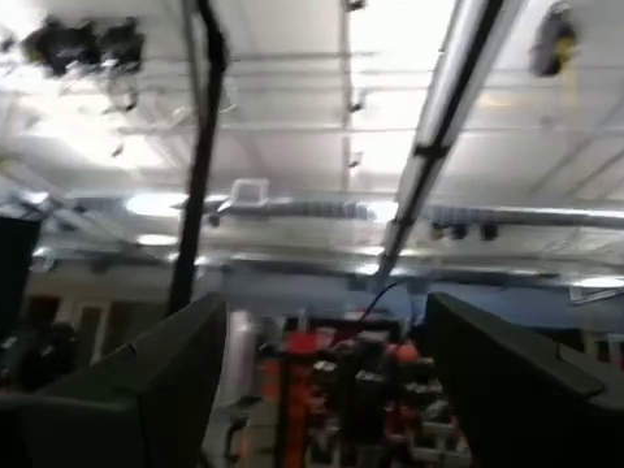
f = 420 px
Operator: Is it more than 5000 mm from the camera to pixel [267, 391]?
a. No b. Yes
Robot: a. No
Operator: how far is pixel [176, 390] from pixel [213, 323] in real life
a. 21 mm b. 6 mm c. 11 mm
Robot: a. 21 mm
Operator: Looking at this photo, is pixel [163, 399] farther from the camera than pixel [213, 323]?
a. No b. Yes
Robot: a. No
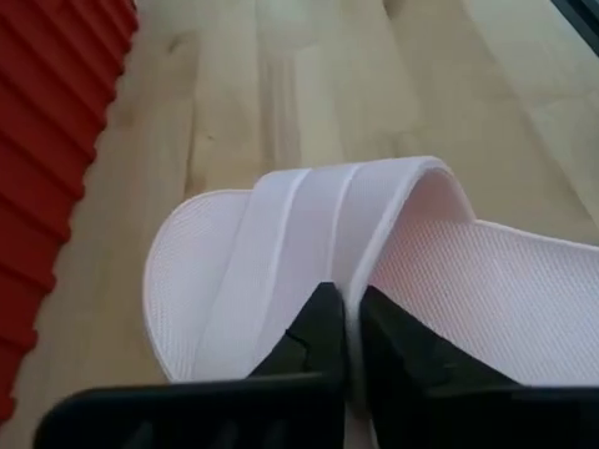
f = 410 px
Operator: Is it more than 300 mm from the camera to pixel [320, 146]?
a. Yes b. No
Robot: b. No
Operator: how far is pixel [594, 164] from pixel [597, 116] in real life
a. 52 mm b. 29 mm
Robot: b. 29 mm
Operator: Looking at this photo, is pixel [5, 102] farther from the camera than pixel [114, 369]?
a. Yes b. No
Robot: a. Yes
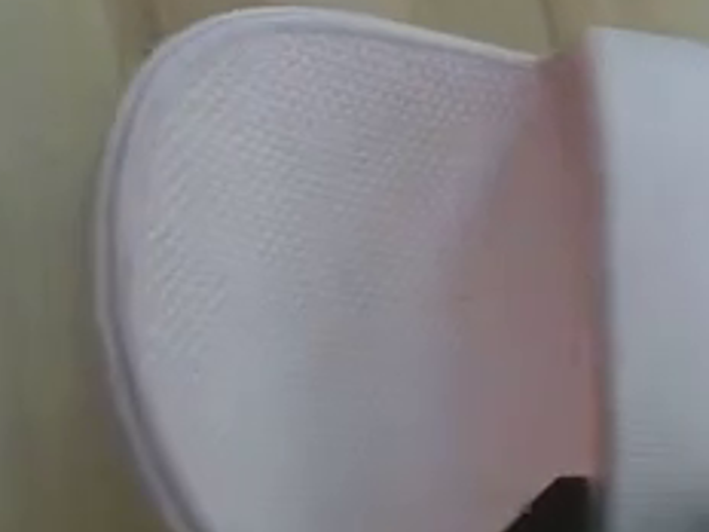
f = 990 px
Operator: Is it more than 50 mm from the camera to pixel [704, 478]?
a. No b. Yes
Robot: b. Yes
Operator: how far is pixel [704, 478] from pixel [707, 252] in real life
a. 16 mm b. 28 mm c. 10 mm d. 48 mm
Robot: b. 28 mm
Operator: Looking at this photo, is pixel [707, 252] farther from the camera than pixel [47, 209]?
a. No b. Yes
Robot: a. No
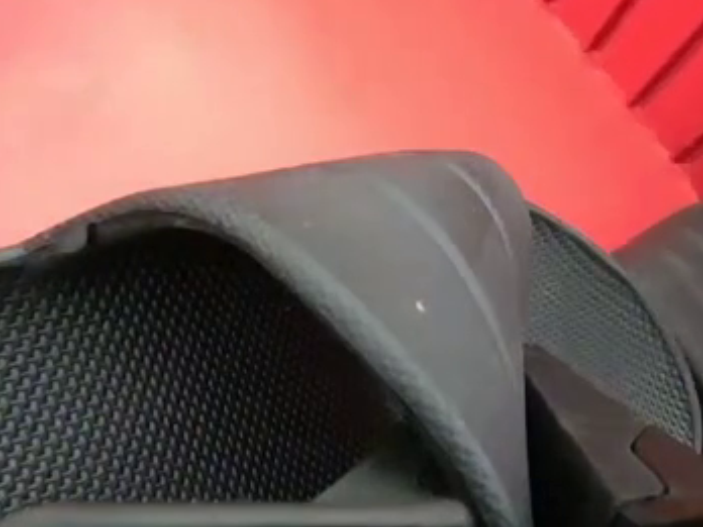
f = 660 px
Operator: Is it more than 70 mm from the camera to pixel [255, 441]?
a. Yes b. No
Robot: a. Yes
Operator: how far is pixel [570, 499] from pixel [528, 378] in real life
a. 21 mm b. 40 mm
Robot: a. 21 mm
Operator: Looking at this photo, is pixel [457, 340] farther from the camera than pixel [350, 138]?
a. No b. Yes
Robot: a. No
